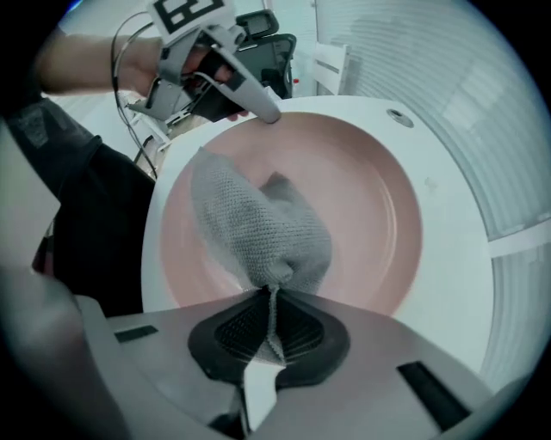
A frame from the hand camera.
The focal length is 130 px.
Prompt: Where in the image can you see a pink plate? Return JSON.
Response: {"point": [369, 206]}

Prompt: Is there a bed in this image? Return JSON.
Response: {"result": false}

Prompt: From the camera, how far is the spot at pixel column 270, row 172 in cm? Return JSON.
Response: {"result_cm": 15.6}

